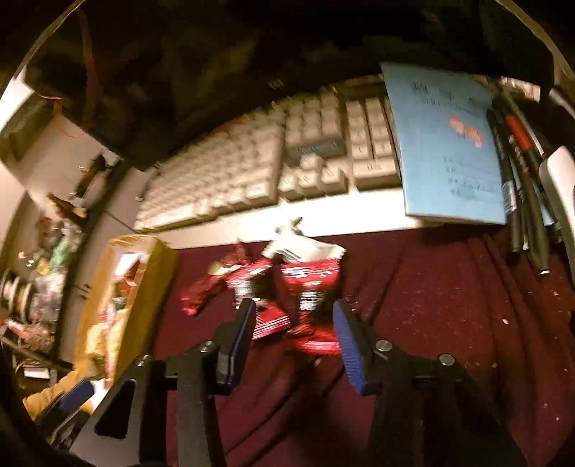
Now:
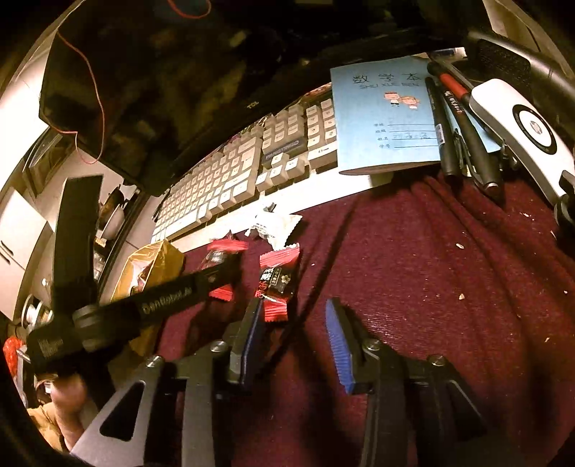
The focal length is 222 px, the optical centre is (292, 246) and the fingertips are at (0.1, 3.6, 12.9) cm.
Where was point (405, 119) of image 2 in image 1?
[473, 160]
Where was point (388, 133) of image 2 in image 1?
[458, 175]
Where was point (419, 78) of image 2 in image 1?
[481, 108]
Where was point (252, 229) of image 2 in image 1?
[276, 253]
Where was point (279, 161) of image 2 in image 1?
[311, 165]
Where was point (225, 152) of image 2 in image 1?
[233, 134]
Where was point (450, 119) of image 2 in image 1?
[514, 175]
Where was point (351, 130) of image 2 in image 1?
[417, 159]
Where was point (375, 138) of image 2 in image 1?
[445, 178]
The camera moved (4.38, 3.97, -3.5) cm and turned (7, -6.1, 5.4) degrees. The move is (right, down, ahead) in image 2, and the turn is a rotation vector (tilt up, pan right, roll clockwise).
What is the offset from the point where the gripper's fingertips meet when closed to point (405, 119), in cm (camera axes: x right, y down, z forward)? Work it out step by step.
Same point in image 1: (473, 160)
Lens distortion: too large to triangulate
Depth: about 13.8 cm
Right of the camera: about 9.0 cm
Down from the camera: about -10.1 cm
Offset = (right, down, depth) - fingertips = (9.0, -10.1, 13.8) - (0.1, 3.6, 12.9) = (8.9, -13.7, 0.9) cm
If I closed now, would that point be between the fingertips? no
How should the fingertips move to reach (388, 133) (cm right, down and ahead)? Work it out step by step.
Same point in image 1: (458, 175)
Lens distortion: too large to triangulate
Depth: about 13.9 cm
Right of the camera: about 7.1 cm
Down from the camera: about -8.4 cm
Offset = (right, down, depth) - fingertips = (7.1, -8.4, 13.9) - (0.1, 3.6, 12.9) = (7.0, -12.0, 1.0) cm
If I closed now, would that point be between the fingertips? no
